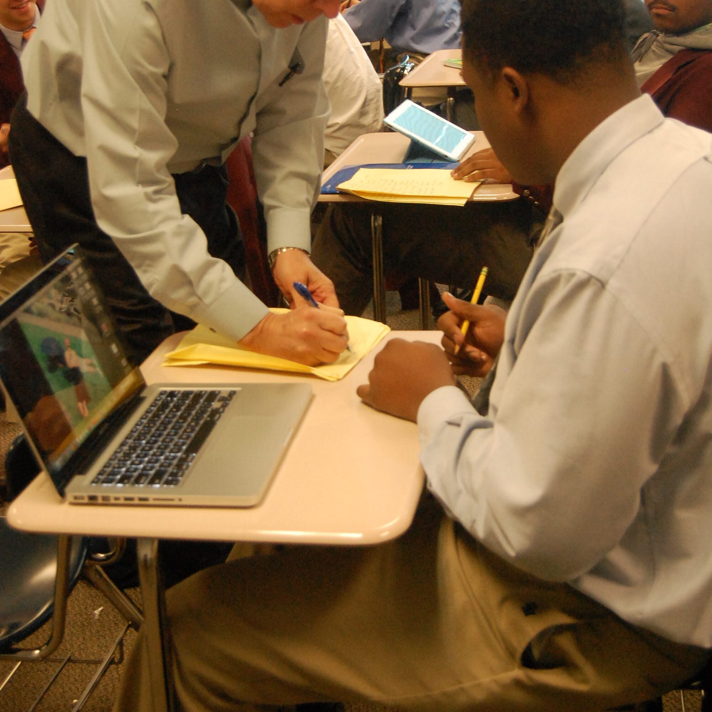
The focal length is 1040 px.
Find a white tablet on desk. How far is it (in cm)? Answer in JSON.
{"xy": [429, 130], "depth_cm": 230.0}
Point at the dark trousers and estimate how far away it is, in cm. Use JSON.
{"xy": [78, 224], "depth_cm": 166.7}
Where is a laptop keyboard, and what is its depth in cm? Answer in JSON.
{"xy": [164, 438], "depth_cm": 130.8}
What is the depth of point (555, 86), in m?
1.13
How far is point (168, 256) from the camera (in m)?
1.46
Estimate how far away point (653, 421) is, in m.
1.06
